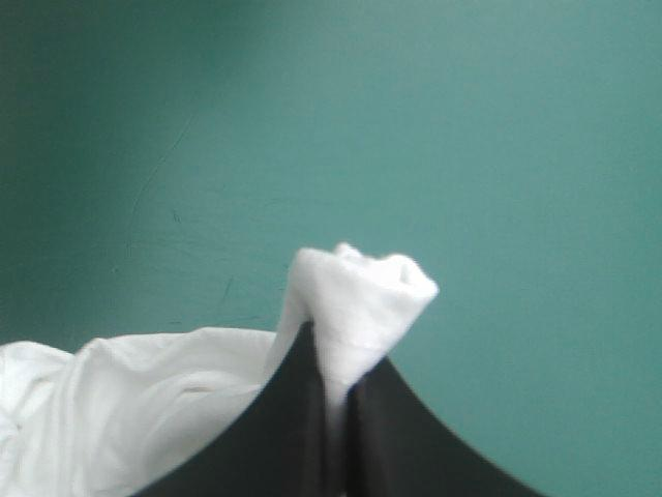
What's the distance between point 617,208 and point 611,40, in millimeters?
158 millimeters
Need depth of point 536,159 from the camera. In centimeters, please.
38.7 centimeters
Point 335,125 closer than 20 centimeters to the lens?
no
